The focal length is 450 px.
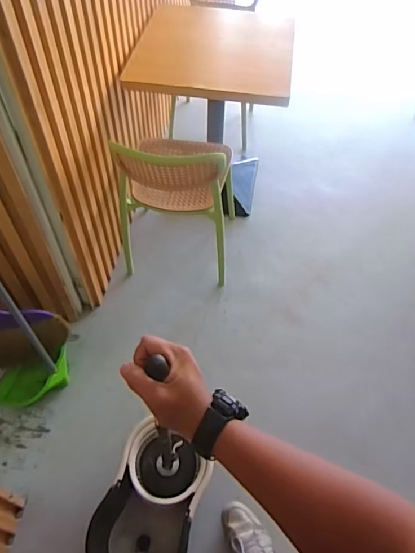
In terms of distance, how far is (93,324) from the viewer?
1.75 meters

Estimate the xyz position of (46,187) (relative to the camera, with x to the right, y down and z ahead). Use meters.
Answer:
(-0.451, -0.259, 1.236)

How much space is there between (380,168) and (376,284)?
67.9 cm

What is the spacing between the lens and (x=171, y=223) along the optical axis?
6.376ft

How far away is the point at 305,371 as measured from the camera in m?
1.73

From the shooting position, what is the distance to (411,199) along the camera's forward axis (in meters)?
2.01

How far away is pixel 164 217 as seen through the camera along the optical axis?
1960 millimetres

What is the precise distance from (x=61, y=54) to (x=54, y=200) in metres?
0.40

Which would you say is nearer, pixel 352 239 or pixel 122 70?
pixel 122 70

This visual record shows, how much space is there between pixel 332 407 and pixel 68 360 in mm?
962

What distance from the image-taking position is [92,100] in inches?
52.92

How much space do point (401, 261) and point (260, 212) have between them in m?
0.63

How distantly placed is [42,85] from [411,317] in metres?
1.53

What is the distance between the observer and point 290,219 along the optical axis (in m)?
1.99

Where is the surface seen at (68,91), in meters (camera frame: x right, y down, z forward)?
(-0.382, -0.517, 1.177)

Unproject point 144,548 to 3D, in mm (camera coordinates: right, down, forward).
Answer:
(-174, 736, 1352)

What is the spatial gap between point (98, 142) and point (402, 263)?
1310 mm

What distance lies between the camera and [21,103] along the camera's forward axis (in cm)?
100.7

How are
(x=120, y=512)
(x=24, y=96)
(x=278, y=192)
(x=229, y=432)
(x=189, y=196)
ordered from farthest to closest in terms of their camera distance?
(x=278, y=192)
(x=189, y=196)
(x=120, y=512)
(x=24, y=96)
(x=229, y=432)

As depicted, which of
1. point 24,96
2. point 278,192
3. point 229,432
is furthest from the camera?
point 278,192

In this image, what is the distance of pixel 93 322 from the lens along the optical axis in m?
1.75

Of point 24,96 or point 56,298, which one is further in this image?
point 56,298

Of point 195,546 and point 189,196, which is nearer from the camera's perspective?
point 195,546
